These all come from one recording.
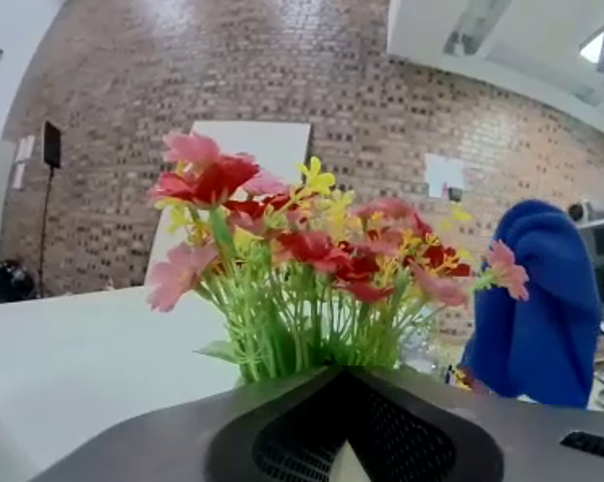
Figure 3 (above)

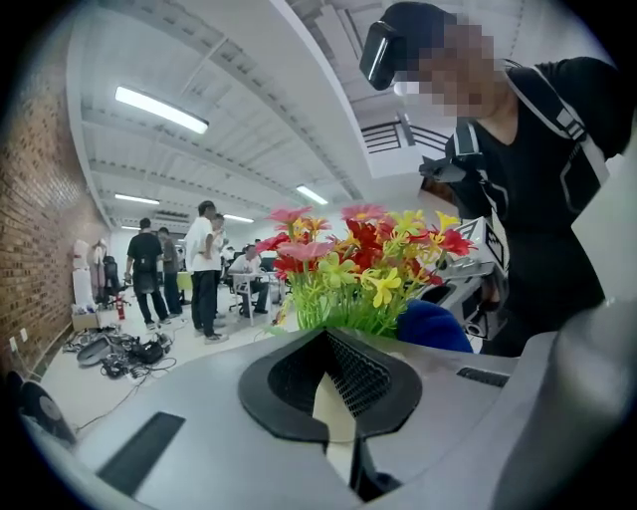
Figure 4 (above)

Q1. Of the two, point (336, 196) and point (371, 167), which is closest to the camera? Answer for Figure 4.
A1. Pretty sure it's point (371, 167).

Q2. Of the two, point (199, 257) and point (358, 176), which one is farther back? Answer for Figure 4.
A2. Point (358, 176) is further.

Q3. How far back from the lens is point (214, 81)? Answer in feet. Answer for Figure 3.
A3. 5.9 feet or so.

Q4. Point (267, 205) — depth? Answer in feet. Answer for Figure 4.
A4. Somewhere near 17.6 feet.

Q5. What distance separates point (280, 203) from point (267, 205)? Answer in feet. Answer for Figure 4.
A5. 2.1 feet or so.

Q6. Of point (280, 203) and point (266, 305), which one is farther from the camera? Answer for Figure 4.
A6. Point (280, 203) is farther.

